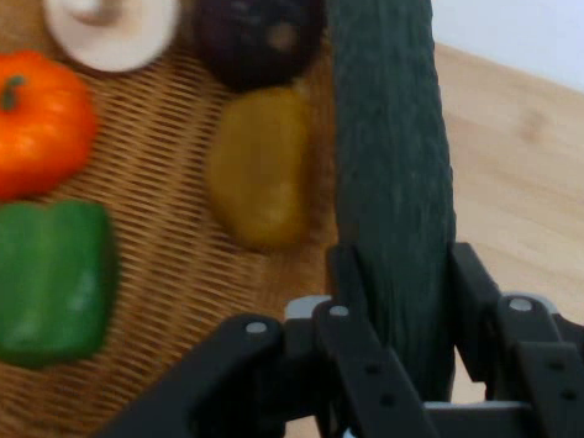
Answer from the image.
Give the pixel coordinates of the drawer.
This photo doesn't show any drawer.
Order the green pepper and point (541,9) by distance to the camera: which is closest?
The green pepper.
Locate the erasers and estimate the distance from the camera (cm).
I don't see the erasers anywhere in the frame.
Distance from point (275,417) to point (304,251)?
26.3 cm.
